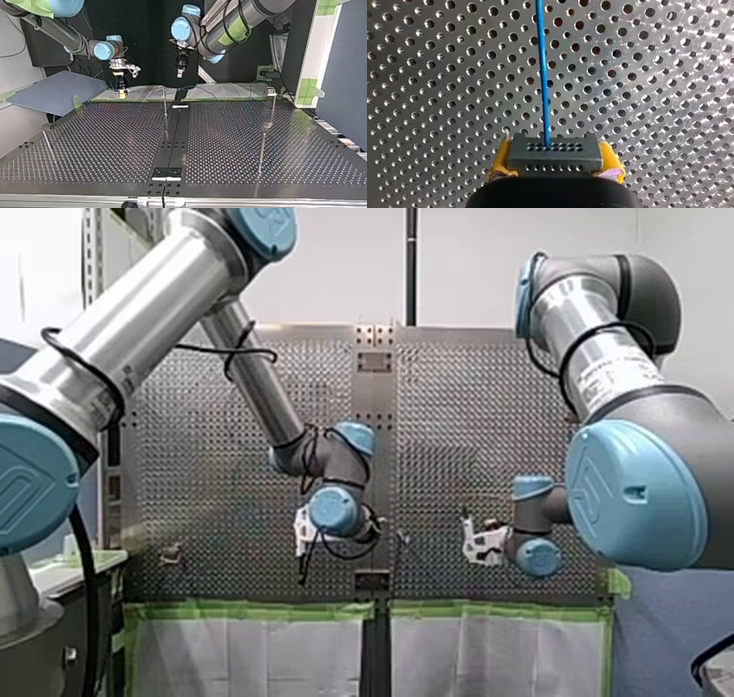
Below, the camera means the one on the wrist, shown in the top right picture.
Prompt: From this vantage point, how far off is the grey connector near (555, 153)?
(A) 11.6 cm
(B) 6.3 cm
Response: (A) 11.6 cm

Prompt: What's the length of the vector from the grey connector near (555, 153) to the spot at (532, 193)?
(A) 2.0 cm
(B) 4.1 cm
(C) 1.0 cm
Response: (B) 4.1 cm

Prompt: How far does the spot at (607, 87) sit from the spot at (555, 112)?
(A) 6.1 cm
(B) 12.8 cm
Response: (A) 6.1 cm

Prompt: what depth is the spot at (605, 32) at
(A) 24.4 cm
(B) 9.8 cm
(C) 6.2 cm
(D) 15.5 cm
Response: (A) 24.4 cm

